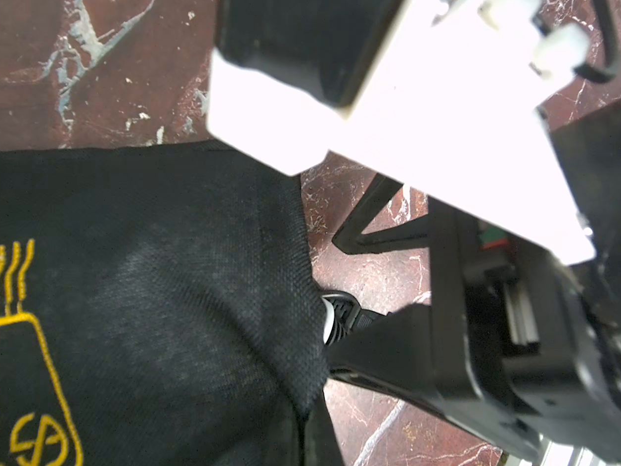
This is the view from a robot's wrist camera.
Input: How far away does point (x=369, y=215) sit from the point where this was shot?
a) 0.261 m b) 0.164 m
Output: b) 0.164 m
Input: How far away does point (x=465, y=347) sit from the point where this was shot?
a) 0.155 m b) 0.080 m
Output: b) 0.080 m
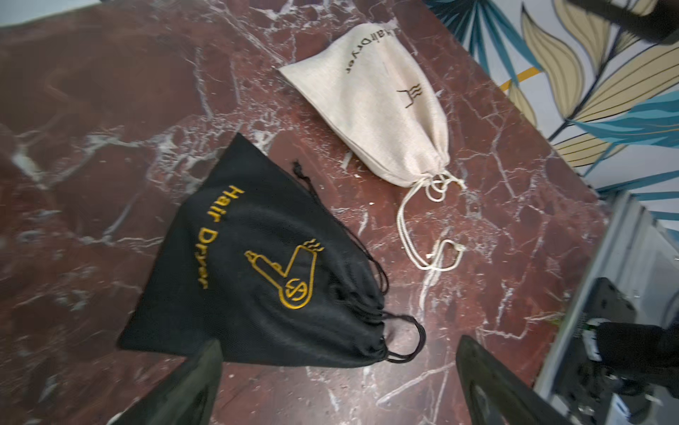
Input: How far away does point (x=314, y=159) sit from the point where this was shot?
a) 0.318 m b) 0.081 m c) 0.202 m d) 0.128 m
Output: a) 0.318 m
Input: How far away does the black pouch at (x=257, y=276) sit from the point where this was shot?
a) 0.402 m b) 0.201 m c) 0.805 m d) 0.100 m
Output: b) 0.201 m
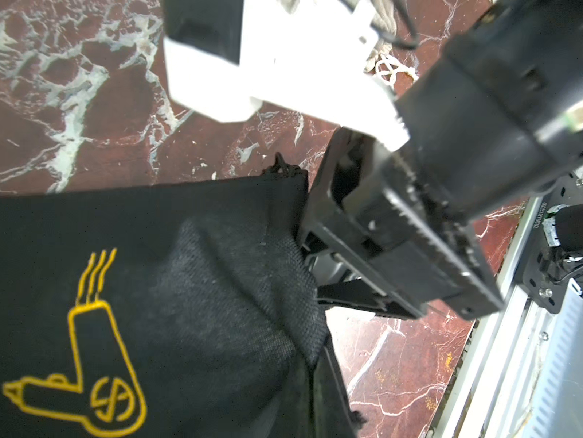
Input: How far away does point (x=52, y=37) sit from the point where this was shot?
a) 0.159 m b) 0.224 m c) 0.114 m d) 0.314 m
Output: b) 0.224 m
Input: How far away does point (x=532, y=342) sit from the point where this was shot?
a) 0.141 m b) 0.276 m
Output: b) 0.276 m
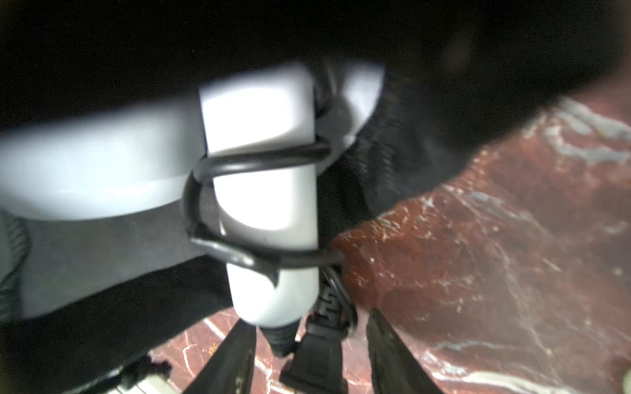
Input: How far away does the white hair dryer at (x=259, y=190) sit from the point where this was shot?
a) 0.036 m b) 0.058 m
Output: b) 0.058 m
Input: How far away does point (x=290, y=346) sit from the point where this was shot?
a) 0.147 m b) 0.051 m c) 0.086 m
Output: c) 0.086 m
